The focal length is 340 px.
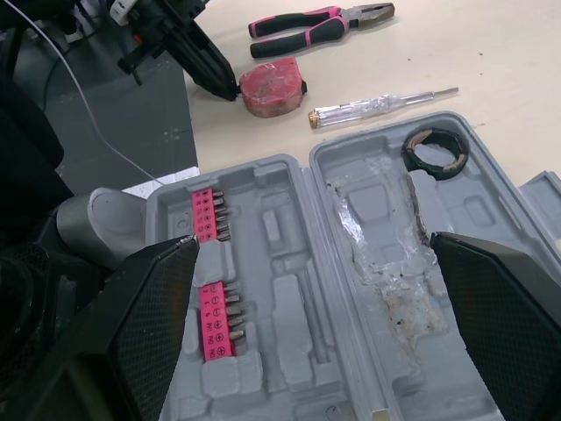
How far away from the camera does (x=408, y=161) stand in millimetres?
255

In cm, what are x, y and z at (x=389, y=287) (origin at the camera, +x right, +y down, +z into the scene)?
(6.5, 4.5, 20.7)

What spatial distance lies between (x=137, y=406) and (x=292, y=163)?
0.213 metres

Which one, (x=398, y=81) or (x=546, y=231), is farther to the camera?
(x=398, y=81)

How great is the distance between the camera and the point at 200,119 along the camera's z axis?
34.2cm

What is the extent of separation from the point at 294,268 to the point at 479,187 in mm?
140

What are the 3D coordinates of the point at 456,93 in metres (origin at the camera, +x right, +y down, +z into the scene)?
(0.155, -0.106, 0.301)

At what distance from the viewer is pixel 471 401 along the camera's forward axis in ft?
0.564

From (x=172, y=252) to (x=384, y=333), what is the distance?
0.147 meters

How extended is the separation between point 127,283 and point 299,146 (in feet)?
0.814

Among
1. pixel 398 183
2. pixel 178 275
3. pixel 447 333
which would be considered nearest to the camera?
pixel 178 275

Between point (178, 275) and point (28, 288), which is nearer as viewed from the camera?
point (178, 275)

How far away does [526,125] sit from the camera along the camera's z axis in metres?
0.268

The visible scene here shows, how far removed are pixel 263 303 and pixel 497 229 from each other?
15.7 centimetres

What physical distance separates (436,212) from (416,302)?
0.062 m

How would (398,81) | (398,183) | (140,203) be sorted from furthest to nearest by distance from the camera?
(140,203)
(398,81)
(398,183)

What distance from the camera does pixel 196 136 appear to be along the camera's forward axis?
12.97 inches

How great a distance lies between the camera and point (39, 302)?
0.839 feet

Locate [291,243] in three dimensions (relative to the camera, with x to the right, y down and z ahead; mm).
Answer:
(7, 21, 240)

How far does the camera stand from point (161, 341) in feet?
0.238

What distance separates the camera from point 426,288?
206 mm

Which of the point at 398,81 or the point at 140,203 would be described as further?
the point at 140,203

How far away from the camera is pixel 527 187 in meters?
0.220
